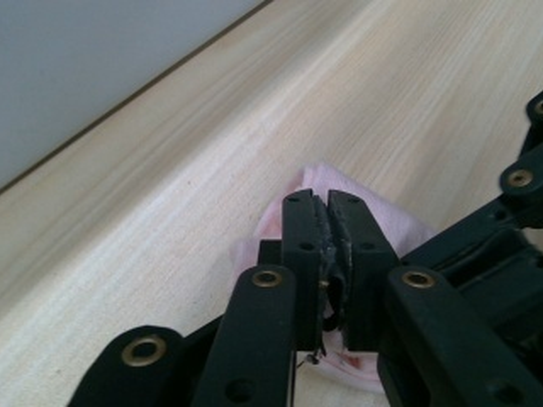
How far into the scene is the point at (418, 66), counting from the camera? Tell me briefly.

The point at (418, 66) is at a depth of 0.189 metres.

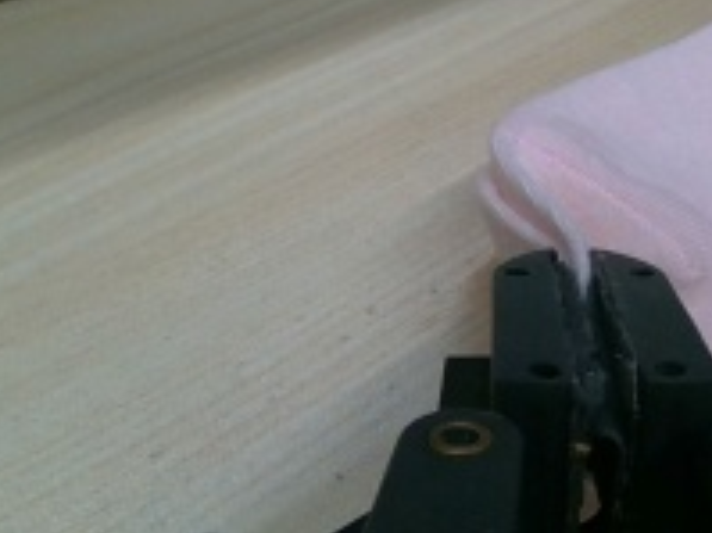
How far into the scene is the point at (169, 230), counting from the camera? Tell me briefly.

The point at (169, 230) is at a depth of 0.141 metres.

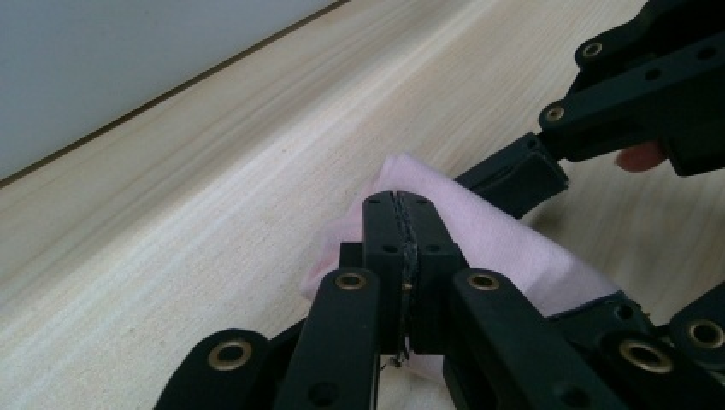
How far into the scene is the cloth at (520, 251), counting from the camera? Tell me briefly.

The cloth at (520, 251) is at a depth of 0.097 metres.

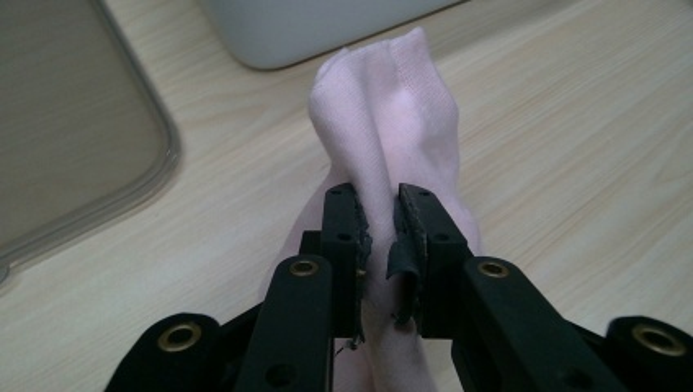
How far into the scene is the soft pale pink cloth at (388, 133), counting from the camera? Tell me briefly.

The soft pale pink cloth at (388, 133) is at a depth of 0.116 metres.

